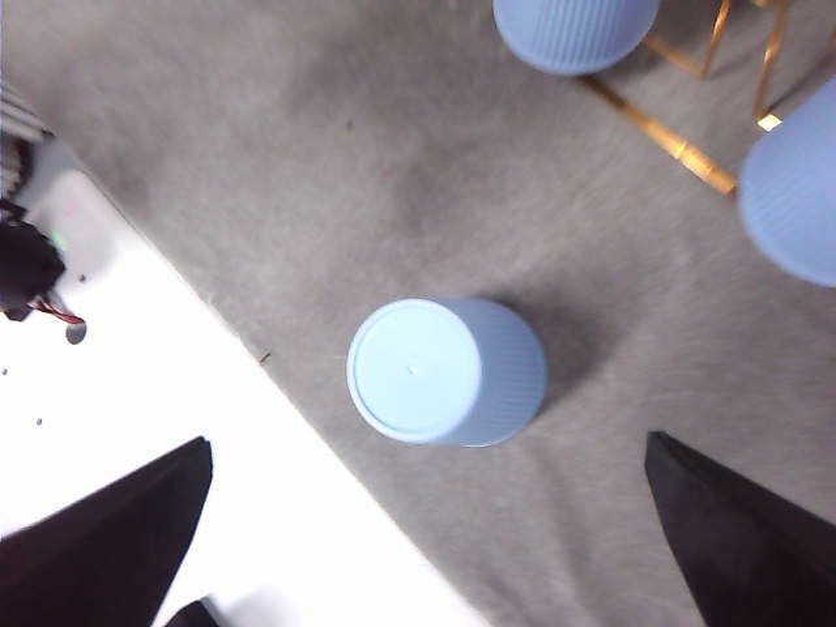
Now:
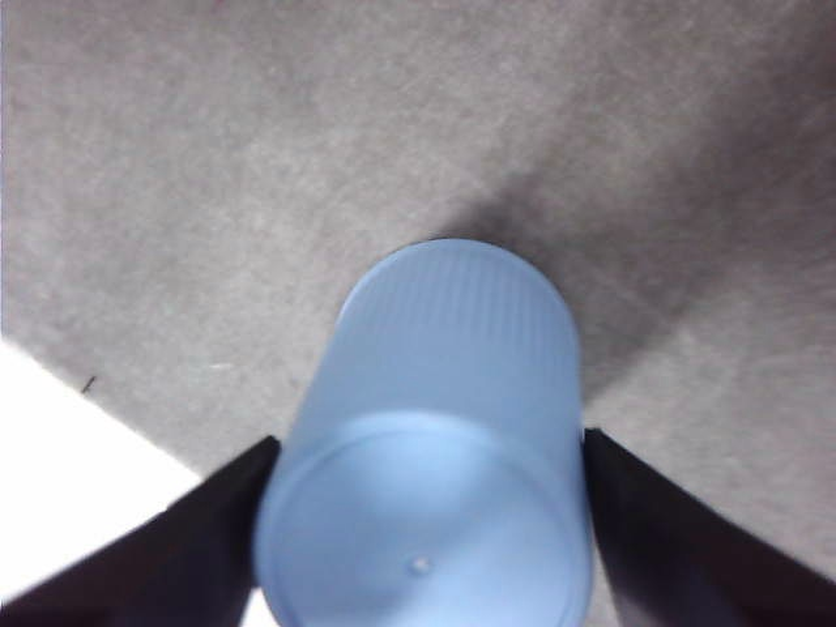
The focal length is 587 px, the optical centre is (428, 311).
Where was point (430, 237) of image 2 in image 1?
[468, 297]
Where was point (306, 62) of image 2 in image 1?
[421, 203]
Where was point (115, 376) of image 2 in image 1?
[281, 355]
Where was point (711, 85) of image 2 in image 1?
[625, 236]
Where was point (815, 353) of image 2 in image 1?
[685, 394]
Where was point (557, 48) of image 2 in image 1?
[547, 210]
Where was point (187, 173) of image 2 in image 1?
[350, 250]
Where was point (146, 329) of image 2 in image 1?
[305, 330]
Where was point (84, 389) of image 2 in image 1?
[261, 360]
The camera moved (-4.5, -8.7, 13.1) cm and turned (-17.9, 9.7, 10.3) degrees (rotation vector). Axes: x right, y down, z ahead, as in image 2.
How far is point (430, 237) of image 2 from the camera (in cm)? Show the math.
In image 1: (468, 297)
Lens distortion: small
Without the rotation = (468, 297) rotated by (17.9, -9.7, -10.3) degrees = (347, 108)
Disparity in y = 108 - 237 = -129 px
Pixels from centre = 108 - 311 = -203 px
Depth = (focal length · move down - pixels from centre · move ahead) / disparity = (587 · (-8.7) - (-203) · 13.1) / (-129) = (-5106.9 - (-2659.3)) / (-129) = -2447.6 / (-129) = 19.0 cm
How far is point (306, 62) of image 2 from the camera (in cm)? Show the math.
In image 1: (421, 203)
Lens distortion: small
Without the rotation = (421, 203) rotated by (17.9, -9.7, -10.3) degrees = (273, 4)
Disparity in y = 4 - 62 = -58 px
Pixels from centre = 4 - 311 = -307 px
Depth = (focal length · move down - pixels from centre · move ahead) / disparity = (587 · (-8.7) - (-307) · 13.1) / (-58) = (-5106.9 - (-4021.7)) / (-58) = -1085.2 / (-58) = 18.7 cm
